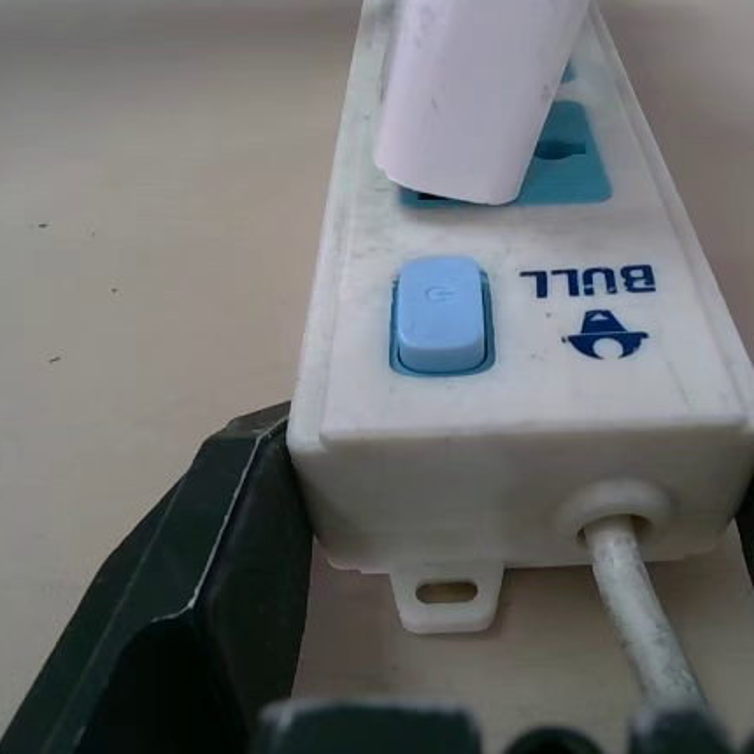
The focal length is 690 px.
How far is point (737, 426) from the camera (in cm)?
7.7
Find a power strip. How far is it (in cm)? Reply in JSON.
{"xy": [460, 448], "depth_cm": 7.7}
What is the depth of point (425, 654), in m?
0.10
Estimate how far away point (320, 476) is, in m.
0.08
